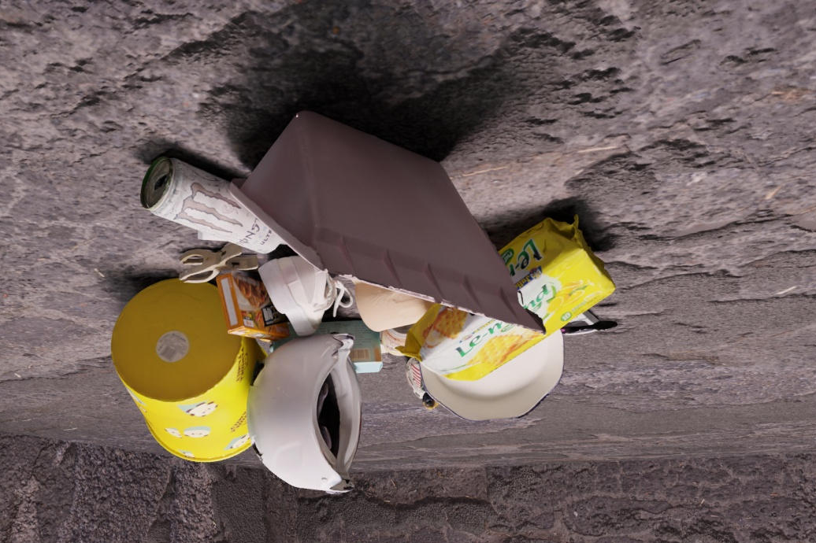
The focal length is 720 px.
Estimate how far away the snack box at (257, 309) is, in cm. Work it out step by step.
Opposite edges: (240, 270), (257, 339)
Real span ≈ 9.4 cm
Apparent span = √((257 − 240)² + (339 − 270)²) = 71 px
Depth = focal length × real span / apparent span = 720 × 9.4 / 71 = 95.3 cm
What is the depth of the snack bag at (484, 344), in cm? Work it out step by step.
Opposite edges: (404, 354), (589, 246)
Real span ≈ 25.0 cm
Apparent span = √((589 − 404)² + (354 − 246)²) = 214 px
Depth = focal length × real span / apparent span = 720 × 25.0 / 214 = 84.1 cm
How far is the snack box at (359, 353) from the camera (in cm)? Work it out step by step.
Opposite edges: (273, 342), (382, 367)
Real span ≈ 18.0 cm
Apparent span = √((382 − 273)² + (367 − 342)²) = 112 px
Depth = focal length × real span / apparent span = 720 × 18.0 / 112 = 115.7 cm
